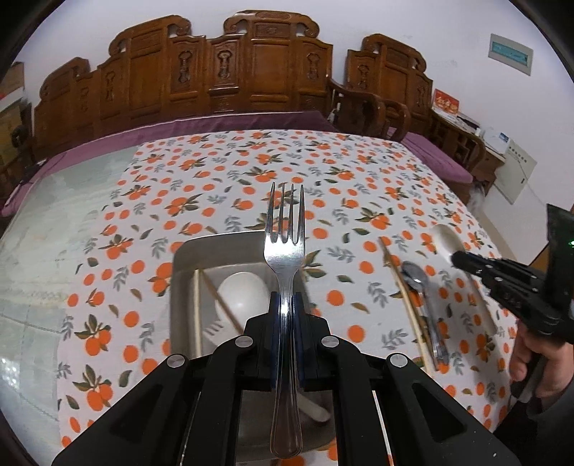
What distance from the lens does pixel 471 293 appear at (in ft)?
0.865

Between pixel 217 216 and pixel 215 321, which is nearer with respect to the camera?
pixel 215 321

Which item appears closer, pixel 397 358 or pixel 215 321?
pixel 397 358

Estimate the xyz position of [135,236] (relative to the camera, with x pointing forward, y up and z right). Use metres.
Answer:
(0.275, 0.011, -0.227)

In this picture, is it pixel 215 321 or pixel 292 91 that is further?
pixel 292 91

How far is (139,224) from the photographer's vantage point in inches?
11.44

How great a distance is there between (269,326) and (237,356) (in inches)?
0.94

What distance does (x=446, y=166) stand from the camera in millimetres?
840

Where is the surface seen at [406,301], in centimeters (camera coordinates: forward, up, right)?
(24.9, -7.5, 15.5)

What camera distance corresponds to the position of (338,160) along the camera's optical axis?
47.8 cm

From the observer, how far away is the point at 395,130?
75.1cm

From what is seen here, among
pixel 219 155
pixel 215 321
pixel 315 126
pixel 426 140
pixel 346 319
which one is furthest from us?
pixel 426 140

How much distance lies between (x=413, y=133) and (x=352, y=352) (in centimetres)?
159.9

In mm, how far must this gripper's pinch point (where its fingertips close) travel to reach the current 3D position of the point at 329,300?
128

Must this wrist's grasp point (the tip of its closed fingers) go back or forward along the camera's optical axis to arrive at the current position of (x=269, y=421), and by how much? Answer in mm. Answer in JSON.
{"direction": "forward", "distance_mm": 21}

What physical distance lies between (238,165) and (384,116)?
0.585 m

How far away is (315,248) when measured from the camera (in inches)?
11.55

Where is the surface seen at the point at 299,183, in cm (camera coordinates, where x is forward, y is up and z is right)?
(39.4, 11.1, 2.3)

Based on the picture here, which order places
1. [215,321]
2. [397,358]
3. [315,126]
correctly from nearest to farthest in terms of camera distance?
[397,358] < [215,321] < [315,126]

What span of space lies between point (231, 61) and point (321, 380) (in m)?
1.311

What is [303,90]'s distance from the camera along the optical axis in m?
1.004

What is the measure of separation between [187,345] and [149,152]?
0.498 meters

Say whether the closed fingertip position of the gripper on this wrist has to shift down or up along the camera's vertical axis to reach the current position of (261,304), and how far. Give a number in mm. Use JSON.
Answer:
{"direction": "down", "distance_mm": 23}

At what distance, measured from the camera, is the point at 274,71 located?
3.020 feet

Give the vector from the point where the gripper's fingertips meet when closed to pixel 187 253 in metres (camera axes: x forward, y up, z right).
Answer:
(0.083, 0.025, -0.103)

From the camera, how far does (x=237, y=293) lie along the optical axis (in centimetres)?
21.2

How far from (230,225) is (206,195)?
88 mm
